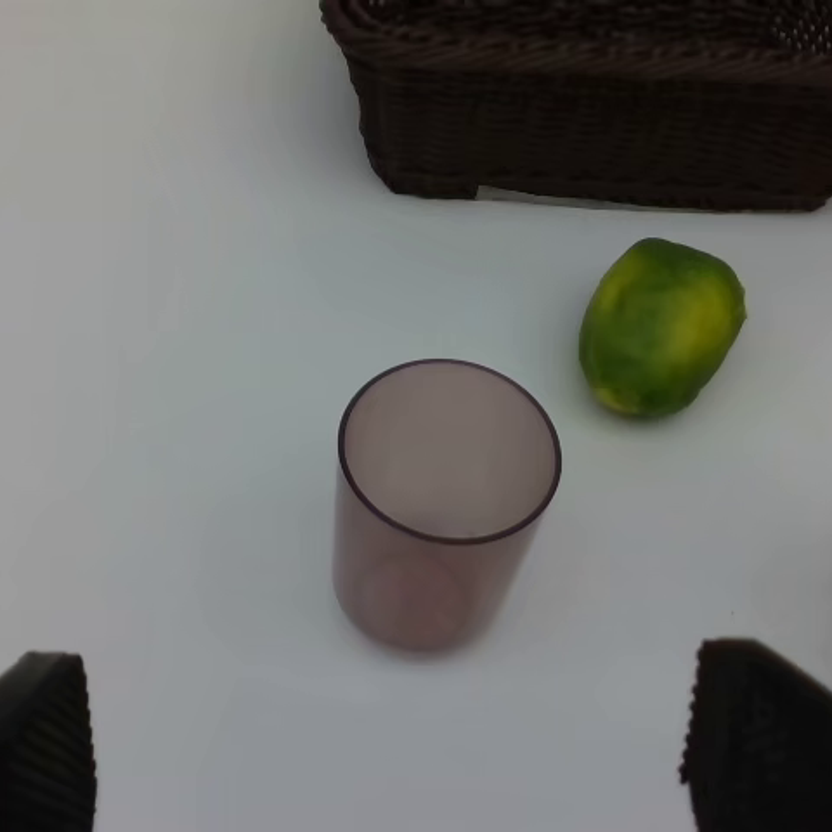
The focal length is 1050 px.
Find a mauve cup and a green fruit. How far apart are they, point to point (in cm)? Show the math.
Mauve cup: at (441, 503), depth ≈ 38.7 cm
Green fruit: at (661, 328), depth ≈ 42.8 cm
Gap across the image ≈ 11.4 cm
Depth gap = 42.8 - 38.7 = 4.1 cm
Distance = √(gap across the image² + depth gap²) = √(11.4² + 4.1²) = 12.1 cm
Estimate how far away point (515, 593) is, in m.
0.412
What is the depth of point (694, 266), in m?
0.440
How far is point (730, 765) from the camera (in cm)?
11.0
